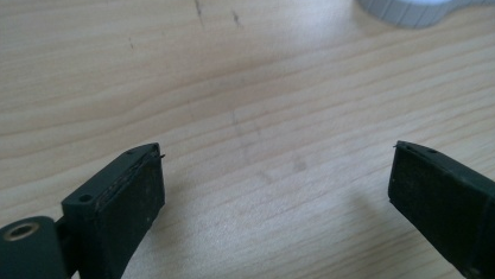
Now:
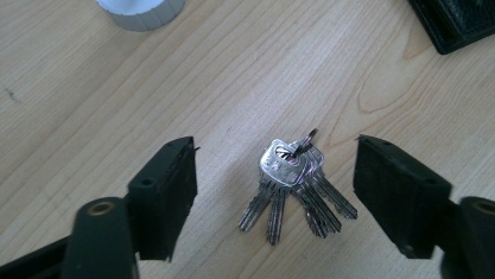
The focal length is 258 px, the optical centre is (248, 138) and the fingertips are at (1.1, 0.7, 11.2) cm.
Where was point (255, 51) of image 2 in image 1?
out of view
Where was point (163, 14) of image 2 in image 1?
[425, 17]
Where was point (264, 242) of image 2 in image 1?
out of view
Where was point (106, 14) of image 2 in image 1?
out of view
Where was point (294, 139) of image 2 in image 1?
out of view
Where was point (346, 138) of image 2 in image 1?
out of view
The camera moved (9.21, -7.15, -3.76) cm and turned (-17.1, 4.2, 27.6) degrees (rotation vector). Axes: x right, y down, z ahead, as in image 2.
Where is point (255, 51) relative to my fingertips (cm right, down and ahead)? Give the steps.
In image 1: out of view, so can't triangulate
Depth by eye ≈ 15.7 cm
Right of the camera = (x - centre x) · depth / focal length = (255 - 248) · 15.7 / 258 = 0.4 cm
Down from the camera = (y - centre y) · depth / focal length = (51 - 138) · 15.7 / 258 = -5.3 cm
From the fingertips = (right, down, depth) - fingertips = (0.4, -5.3, 15.7) - (1.1, 0.7, 11.2) = (-0.7, -6.0, 4.5) cm
Would closing now pinch that exact spot? no
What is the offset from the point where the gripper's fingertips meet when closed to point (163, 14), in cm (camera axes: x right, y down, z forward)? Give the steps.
In image 1: (425, 17)
Lens distortion: small
Corrected for the turn = (425, 17) rotated by (17.1, -4.2, -27.6) degrees = (330, -173)
Parallax in y = -173 - 14 = -187 px
Pixels from centre = -173 - 138 = -311 px
Depth = (focal length · move down - pixels from centre · move ahead) / parallax = (258 · (-7.15) - (-311) · (-3.76)) / (-187) = (-1844.7 - 1169.36) / (-187) = -3014.06 / (-187) = 16.1 cm
Right of the camera = (x - centre x) · depth / focal length = (163 - 248) · 16.1 / 258 = -5.3 cm
Down from the camera = (y - centre y) · depth / focal length = (14 - 138) · 16.1 / 258 = -7.7 cm
From the fingertips = (right, down, depth) - fingertips = (-5.3, -7.7, 16.1) - (1.1, 0.7, 11.2) = (-6.4, -8.4, 4.9) cm
Would closing now pinch that exact spot? no
